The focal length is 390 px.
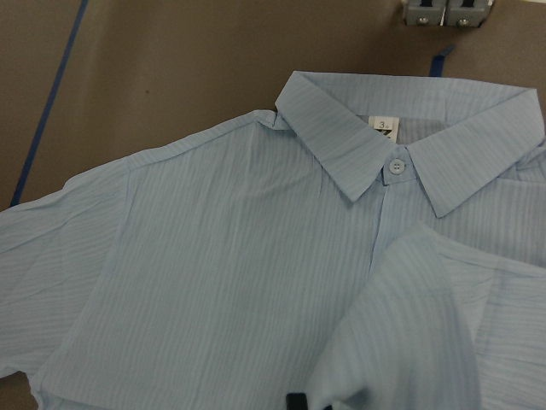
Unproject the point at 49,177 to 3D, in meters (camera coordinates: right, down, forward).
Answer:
(-0.238, -0.028, 0.417)

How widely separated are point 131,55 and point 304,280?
30.6 cm

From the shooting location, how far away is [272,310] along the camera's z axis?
32.4 centimetres

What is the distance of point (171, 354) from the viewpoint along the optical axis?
1.101 ft

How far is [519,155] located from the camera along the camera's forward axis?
0.990 feet

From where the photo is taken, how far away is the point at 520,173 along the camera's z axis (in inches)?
12.00

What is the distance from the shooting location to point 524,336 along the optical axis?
0.915 feet

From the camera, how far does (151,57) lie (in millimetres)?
421

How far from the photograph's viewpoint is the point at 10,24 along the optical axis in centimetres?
48.8

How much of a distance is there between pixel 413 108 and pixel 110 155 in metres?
0.296

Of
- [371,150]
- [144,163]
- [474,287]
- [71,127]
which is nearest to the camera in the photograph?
[474,287]

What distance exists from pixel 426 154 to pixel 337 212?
0.284 feet

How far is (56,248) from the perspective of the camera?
391 millimetres

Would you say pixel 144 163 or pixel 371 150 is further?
pixel 144 163

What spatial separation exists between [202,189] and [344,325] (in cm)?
19.0

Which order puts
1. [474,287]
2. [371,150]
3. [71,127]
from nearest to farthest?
[474,287]
[371,150]
[71,127]

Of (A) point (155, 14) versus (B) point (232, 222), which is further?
(A) point (155, 14)

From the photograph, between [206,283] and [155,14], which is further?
[155,14]

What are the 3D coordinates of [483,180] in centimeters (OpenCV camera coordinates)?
(16.4, -1.8, 30.8)

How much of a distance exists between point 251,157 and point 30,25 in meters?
0.347

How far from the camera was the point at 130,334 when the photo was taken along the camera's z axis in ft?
1.143

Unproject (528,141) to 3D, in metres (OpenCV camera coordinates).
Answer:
(0.195, -0.048, 0.302)

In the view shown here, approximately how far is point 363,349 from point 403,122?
0.643ft
